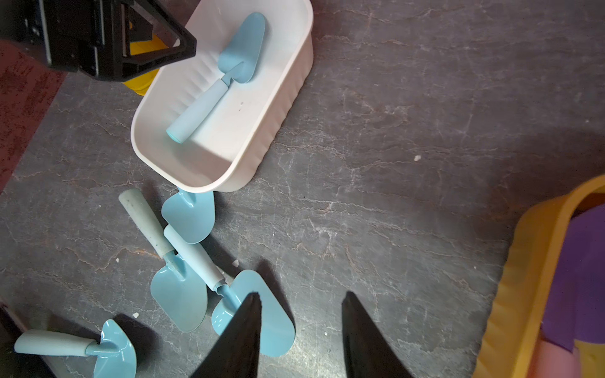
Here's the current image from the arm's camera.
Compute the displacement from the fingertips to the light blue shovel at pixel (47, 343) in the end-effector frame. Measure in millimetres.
Left: 332 millimeters / down: 211 millimeters / forward: 98 millimeters
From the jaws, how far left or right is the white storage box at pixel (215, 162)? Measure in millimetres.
Left: 119 millimeters
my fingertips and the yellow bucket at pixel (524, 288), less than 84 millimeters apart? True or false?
False
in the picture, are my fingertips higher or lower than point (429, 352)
Higher
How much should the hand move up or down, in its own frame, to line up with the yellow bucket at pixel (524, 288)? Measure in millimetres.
Down: 43 millimeters
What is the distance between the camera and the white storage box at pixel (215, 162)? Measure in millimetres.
Around 298 millimeters
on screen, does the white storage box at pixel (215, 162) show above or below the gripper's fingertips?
Above
